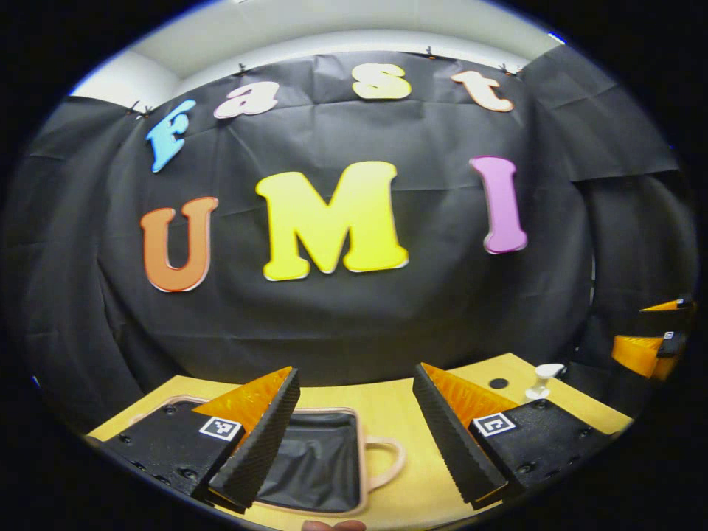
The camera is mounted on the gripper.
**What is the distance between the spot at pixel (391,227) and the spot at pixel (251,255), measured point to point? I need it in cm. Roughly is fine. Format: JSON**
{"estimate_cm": 34}

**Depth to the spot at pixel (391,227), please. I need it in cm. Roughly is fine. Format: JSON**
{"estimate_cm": 52}

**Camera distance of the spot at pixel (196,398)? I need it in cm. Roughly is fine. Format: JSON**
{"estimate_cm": 35}

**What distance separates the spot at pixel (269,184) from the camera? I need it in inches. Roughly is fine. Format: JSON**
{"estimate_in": 20}

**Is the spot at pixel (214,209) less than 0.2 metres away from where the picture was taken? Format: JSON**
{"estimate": false}

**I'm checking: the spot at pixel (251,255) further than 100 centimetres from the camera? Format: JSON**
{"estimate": false}

